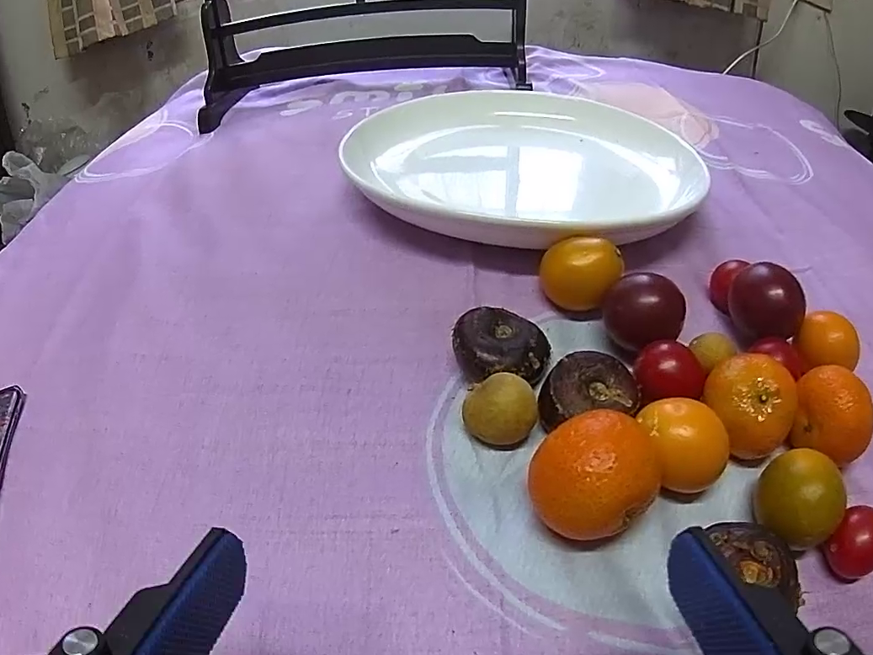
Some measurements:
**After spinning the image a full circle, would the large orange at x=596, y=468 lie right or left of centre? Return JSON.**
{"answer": "right"}

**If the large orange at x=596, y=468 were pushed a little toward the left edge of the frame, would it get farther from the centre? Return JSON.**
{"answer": "no"}

